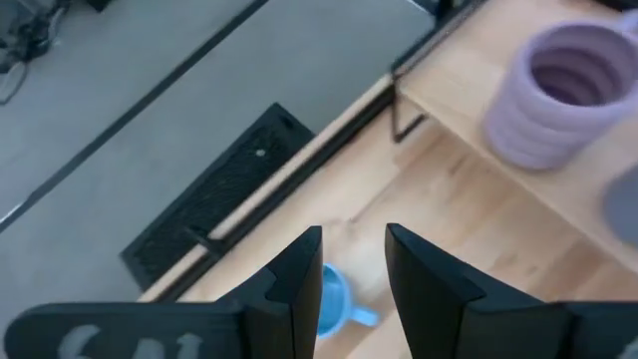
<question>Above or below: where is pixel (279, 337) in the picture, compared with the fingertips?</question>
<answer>Below</answer>
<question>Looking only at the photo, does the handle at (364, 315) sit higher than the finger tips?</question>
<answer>No</answer>
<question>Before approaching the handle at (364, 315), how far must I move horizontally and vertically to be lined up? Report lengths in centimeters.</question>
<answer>Right: 3.7 cm, down: 21.0 cm</answer>
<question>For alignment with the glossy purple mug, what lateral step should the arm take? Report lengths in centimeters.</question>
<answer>Right: 20.5 cm</answer>
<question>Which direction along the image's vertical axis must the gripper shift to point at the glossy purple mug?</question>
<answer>Up</answer>
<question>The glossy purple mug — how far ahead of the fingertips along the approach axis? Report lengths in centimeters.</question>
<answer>19.4 cm</answer>
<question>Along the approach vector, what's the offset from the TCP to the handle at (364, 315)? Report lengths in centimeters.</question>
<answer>19.5 cm</answer>
